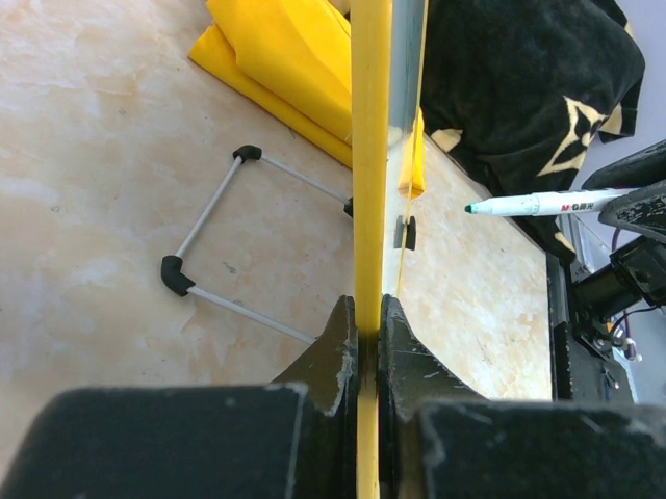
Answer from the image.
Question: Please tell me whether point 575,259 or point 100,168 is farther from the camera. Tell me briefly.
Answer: Point 575,259, by depth.

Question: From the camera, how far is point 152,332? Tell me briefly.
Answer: Approximately 0.244 m.

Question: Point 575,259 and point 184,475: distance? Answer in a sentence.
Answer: That's roughly 0.731 m.

